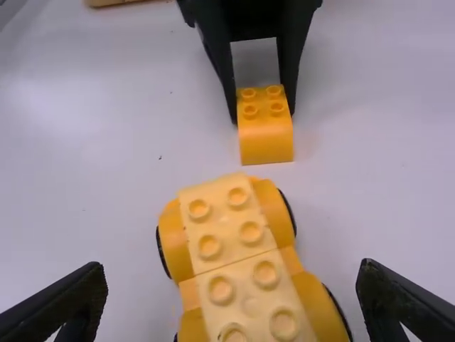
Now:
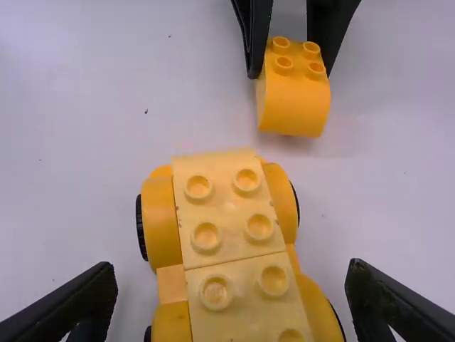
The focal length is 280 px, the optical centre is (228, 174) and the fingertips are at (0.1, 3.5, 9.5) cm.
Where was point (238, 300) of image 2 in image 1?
[239, 293]
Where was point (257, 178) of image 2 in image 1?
[245, 193]
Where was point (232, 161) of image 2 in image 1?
[223, 183]
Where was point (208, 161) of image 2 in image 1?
[204, 187]
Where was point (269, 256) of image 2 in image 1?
[262, 254]
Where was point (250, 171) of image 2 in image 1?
[239, 188]
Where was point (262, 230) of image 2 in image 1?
[253, 234]
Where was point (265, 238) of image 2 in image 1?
[255, 239]
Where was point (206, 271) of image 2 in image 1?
[211, 273]
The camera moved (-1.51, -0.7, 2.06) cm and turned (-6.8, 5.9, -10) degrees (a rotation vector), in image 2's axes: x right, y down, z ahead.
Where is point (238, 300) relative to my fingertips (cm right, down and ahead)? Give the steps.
Match in image 1: (239, 293)
Lens distortion: small
Corrected for the turn = (239, 293) rotated by (6.8, -5.9, 10) degrees = (193, 254)
Disparity in y = 254 - 300 = -46 px
Pixels from centre = 254 - 174 = 80 px
Depth = (focal length * move down - pixels from centre * move ahead) / disparity = (280 * (-0.7) - 80 * 2.06) / (-46) = (-196 - 164.8) / (-46) = -360.8 / (-46) = 7.8 cm
Right of the camera = (x - centre x) * depth / focal length = (238 - 228) * 7.8 / 280 = 0.3 cm
Down from the camera = (y - centre y) * depth / focal length = (300 - 174) * 7.8 / 280 = 3.5 cm
Offset = (right, down, depth) - fingertips = (0.3, 3.5, 7.8) - (0.1, 3.5, 9.5) = (0.2, 0.0, -1.7) cm
Between the fingers? yes
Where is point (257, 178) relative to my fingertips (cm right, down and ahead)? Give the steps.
Match in image 1: (245, 193)
Lens distortion: small
Corrected for the turn = (245, 193) rotated by (6.8, -5.9, 10) degrees = (216, 160)
Disparity in x = 216 - 257 = -41 px
Pixels from centre = 216 - 228 = -12 px
Depth = (focal length * move right - pixels from centre * move ahead) / disparity = (280 * (-1.51) - (-12) * 2.06) / (-41) = (-422.8 - (-24.72)) / (-41) = -398.08 / (-41) = 9.7 cm
Right of the camera = (x - centre x) * depth / focal length = (257 - 228) * 9.7 / 280 = 1.0 cm
Down from the camera = (y - centre y) * depth / focal length = (178 - 174) * 9.7 / 280 = 0.1 cm
Offset = (right, down, depth) - fingertips = (1.0, 0.1, 9.7) - (0.1, 3.5, 9.5) = (0.9, -3.4, 0.2) cm
Between the fingers? no
